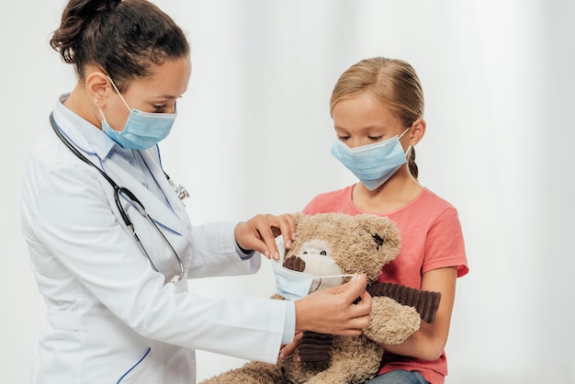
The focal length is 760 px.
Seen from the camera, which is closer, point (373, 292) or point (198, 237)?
point (373, 292)

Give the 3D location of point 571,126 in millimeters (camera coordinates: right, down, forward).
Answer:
(1072, -248, 2885)

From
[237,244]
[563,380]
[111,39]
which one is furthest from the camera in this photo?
[563,380]

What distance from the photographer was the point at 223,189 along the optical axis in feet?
10.3

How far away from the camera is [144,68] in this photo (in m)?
1.71

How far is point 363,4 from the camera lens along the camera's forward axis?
301 centimetres

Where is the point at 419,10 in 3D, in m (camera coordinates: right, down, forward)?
(0.51, -0.70, 2.96)

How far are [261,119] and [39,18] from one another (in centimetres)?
106

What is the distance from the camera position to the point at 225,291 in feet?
10.2

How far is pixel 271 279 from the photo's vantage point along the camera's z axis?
119 inches

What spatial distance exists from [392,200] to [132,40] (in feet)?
2.51

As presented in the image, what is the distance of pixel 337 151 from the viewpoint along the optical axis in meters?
1.98

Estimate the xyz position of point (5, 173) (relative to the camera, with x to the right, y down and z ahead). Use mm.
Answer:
(-1190, -79, 3223)

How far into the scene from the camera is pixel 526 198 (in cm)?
291

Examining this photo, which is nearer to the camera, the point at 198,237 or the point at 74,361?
the point at 74,361

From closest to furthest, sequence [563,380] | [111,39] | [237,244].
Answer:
1. [111,39]
2. [237,244]
3. [563,380]

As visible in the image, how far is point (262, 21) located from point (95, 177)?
156cm

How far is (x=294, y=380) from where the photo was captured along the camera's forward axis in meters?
1.80

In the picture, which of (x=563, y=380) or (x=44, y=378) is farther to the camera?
(x=563, y=380)

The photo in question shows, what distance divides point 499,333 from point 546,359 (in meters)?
0.19

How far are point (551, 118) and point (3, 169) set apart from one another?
223cm

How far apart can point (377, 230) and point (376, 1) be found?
1522mm

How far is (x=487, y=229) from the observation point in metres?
2.92
